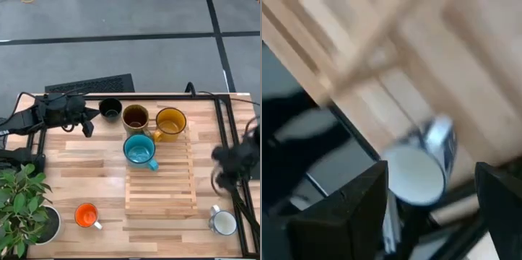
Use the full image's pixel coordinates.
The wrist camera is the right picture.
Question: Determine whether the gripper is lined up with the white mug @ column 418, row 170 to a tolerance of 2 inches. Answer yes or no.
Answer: no

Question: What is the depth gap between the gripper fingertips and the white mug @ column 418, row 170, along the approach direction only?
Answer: Close to 13.3 centimeters.

